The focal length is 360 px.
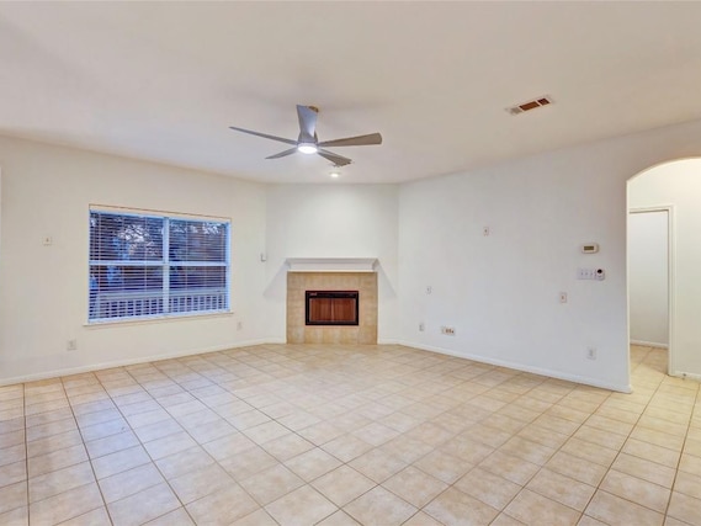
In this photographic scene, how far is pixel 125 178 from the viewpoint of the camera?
4.60 meters

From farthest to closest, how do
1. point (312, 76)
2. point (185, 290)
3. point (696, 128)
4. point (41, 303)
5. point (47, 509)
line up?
point (185, 290)
point (41, 303)
point (696, 128)
point (312, 76)
point (47, 509)

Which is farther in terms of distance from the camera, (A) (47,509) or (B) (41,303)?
(B) (41,303)

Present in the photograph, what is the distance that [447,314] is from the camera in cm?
526

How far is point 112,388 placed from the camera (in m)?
3.80

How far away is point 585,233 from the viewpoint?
3.92 metres

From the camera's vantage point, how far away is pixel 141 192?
4.73m

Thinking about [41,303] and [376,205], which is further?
[376,205]

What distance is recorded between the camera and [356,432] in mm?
2806

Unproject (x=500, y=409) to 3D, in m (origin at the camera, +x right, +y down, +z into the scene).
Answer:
(1.37, 1.33, 3.25)

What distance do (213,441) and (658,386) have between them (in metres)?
4.51

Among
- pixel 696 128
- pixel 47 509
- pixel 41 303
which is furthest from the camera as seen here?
pixel 41 303

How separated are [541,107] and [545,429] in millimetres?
2639

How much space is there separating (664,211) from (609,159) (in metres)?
1.43

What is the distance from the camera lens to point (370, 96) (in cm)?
282

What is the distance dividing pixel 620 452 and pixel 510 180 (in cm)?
315

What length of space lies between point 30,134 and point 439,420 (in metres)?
4.94

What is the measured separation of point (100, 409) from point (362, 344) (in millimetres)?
3551

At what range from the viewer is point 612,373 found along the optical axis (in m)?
3.72

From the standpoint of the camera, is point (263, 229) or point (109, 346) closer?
point (109, 346)

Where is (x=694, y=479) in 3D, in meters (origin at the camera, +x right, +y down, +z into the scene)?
(2.12, 1.33, 2.18)

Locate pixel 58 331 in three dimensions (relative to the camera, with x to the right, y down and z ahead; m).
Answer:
(-3.34, 0.79, 4.16)

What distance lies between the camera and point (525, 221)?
443 cm
